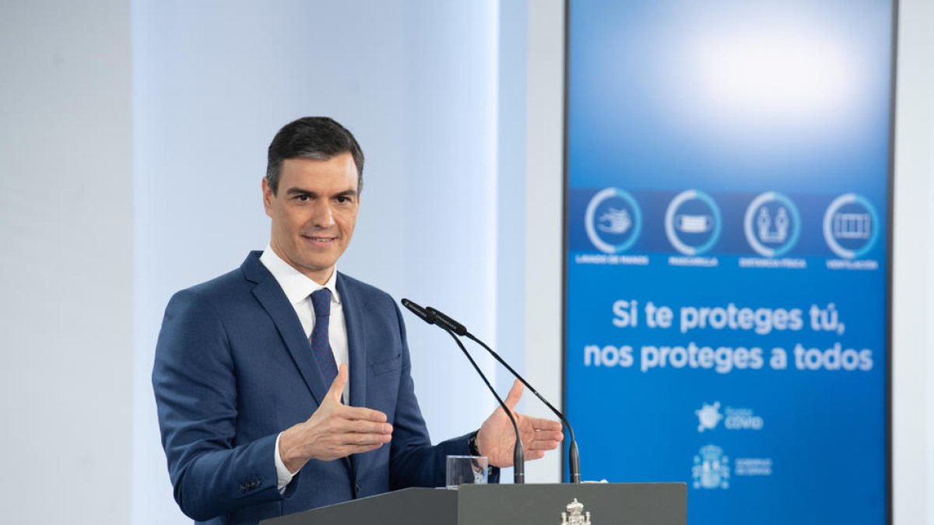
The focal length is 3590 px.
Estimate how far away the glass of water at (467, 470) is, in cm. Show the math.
Edges: (445, 472), (488, 472)
Physical span parallel to the image plane ≈ 5.5 cm
Span in pixels = 488 - 445 = 43 px
Distance from the camera = focal length · physical span / span in pixels = 3590 · 5.5 / 43 = 459.2 cm
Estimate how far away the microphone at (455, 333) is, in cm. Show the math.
Edges: (408, 299), (524, 483)
Physical span parallel to the image plane ≈ 28.5 cm
Span in pixels = √((524 - 408)² + (483 - 299)²) = 218 px
Distance from the camera = focal length · physical span / span in pixels = 3590 · 28.5 / 218 = 469.3 cm
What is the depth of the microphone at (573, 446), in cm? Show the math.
Edges: (413, 303), (580, 481)
Physical span parallel to the image plane ≈ 32.0 cm
Span in pixels = √((580 - 413)² + (481 - 303)²) = 244 px
Distance from the camera = focal length · physical span / span in pixels = 3590 · 32.0 / 244 = 470.8 cm
